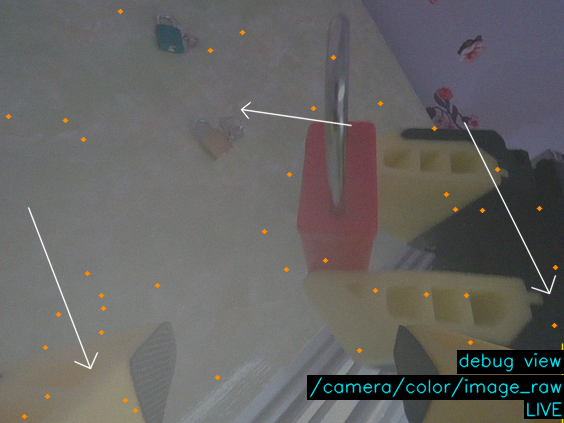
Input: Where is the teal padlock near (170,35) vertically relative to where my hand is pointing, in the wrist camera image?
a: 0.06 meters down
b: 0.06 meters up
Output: b
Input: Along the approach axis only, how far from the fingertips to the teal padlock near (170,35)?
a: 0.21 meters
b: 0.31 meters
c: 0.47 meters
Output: b
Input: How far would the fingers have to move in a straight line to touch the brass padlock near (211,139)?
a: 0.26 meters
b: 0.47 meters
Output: a
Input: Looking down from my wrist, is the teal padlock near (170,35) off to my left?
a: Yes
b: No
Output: a
